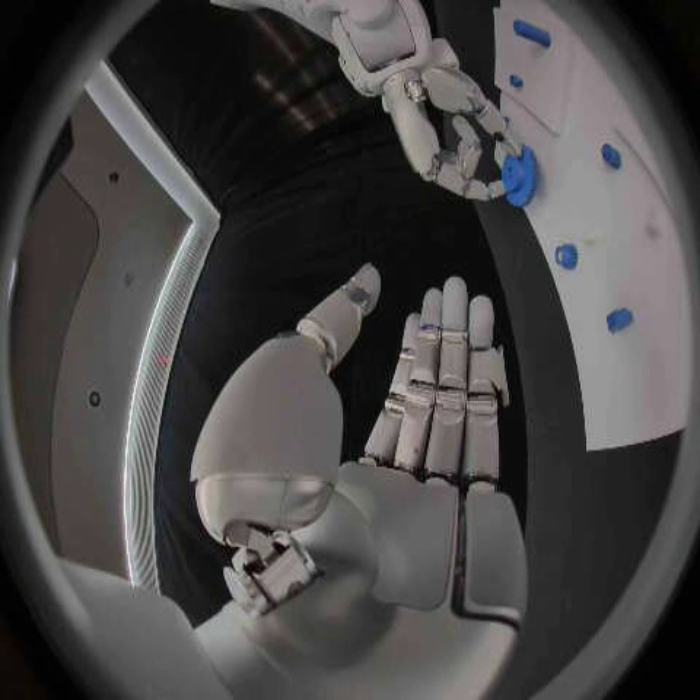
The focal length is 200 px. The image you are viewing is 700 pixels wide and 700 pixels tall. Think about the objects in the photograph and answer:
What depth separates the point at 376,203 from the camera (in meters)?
0.815

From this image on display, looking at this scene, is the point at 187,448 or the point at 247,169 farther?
the point at 247,169

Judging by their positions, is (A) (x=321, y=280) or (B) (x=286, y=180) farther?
(B) (x=286, y=180)

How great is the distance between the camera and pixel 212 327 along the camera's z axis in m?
0.928

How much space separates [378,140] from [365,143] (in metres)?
0.082

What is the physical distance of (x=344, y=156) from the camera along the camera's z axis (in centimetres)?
102.6

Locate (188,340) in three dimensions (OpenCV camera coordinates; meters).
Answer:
(-1.001, -0.046, 0.980)

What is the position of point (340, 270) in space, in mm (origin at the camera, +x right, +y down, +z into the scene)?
(-46, -251, 765)

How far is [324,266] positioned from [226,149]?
1049mm

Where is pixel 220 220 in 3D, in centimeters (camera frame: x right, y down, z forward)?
(-109.8, -86.4, 132.4)

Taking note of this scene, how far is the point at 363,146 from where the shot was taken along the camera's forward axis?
983 mm

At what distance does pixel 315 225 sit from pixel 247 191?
0.812m

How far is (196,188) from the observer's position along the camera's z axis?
1.041m

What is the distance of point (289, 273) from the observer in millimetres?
852

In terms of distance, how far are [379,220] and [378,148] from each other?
0.557 metres

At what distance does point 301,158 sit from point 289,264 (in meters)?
0.694

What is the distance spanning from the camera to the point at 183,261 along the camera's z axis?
104.7 centimetres

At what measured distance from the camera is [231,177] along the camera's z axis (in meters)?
1.070

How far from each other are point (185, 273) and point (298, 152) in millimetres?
1007

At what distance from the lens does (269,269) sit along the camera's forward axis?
2.980ft
